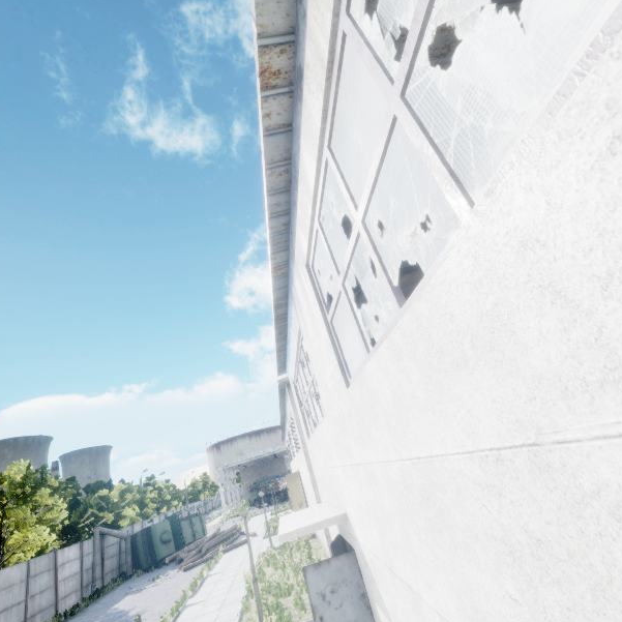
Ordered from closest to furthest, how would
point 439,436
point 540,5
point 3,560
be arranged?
point 439,436 → point 540,5 → point 3,560

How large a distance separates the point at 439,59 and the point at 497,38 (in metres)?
0.84

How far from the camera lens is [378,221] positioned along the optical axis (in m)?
7.00

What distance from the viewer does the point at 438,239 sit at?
8.89 m

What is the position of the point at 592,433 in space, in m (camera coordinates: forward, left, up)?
(1.22, -1.01, -0.44)

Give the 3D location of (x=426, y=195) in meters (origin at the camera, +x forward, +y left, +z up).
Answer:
(6.84, -2.37, 2.38)

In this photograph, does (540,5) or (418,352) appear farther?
(540,5)

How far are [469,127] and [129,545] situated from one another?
37117mm

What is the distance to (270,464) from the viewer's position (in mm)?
77611

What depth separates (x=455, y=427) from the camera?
2.10 m

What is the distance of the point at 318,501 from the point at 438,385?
1457cm

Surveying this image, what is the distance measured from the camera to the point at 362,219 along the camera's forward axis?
2.95 metres

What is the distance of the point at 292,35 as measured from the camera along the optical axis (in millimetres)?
3350

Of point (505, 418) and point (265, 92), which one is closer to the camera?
point (505, 418)

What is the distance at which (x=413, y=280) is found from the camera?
429 inches

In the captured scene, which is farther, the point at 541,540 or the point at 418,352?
the point at 418,352

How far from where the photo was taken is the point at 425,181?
21.1ft

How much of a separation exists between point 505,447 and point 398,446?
5.19 feet

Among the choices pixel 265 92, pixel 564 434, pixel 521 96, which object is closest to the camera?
pixel 564 434

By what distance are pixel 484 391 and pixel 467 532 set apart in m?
1.20

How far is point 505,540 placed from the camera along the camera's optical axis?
1866mm

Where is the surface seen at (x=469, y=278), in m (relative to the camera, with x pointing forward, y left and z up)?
(1.66, -0.78, 0.16)

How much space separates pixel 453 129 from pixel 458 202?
477cm
